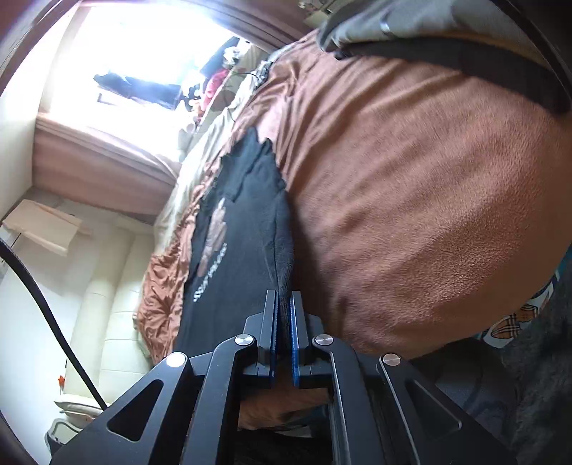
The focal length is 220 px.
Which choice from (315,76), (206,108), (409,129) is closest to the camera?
(409,129)

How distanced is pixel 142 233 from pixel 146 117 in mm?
1107

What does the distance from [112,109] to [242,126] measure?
179.2cm

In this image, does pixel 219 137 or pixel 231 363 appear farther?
pixel 219 137

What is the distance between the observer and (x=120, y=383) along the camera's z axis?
2.716 feet

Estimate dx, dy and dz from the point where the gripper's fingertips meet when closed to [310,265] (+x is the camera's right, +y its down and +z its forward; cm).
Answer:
(2.5, -1.2, 8.4)

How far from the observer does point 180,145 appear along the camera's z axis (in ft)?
5.283

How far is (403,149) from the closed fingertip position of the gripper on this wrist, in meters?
0.152

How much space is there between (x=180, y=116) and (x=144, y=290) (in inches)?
64.37

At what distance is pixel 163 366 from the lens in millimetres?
61

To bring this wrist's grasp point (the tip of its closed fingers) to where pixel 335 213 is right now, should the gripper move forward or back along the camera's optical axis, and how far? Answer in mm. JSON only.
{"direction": "forward", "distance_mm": 79}

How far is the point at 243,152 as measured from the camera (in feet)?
2.089

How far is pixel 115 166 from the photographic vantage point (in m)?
1.447

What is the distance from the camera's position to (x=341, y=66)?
0.980ft

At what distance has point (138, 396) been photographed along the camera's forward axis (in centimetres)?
4.7

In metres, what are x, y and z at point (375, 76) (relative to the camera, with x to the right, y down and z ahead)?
(0.117, -0.208, 0.214)

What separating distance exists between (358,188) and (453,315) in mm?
135

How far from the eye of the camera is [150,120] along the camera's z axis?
158.3 centimetres

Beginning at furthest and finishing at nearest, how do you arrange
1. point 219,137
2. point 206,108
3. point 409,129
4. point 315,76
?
point 206,108 > point 219,137 > point 315,76 > point 409,129

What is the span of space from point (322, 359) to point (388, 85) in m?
0.271

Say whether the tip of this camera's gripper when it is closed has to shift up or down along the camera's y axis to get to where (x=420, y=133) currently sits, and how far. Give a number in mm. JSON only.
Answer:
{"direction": "up", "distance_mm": 124}

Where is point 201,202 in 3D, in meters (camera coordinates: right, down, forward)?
(-0.331, -0.151, 0.869)

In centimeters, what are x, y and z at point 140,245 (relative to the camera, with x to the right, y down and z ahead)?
(-130.4, 5.4, 177.2)

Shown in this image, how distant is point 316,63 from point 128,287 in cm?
177.4

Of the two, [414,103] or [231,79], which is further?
[231,79]

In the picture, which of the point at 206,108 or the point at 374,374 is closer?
the point at 374,374

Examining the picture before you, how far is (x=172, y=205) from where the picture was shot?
1.505 m
